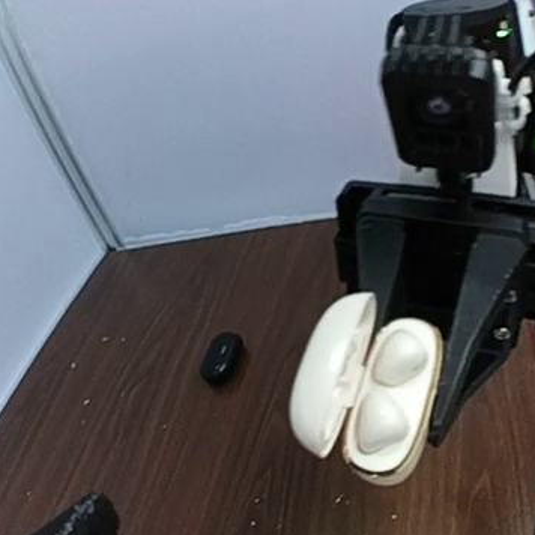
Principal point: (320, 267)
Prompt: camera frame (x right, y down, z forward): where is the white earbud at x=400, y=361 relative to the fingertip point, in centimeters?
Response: (2.3, -2.4, 5.8)

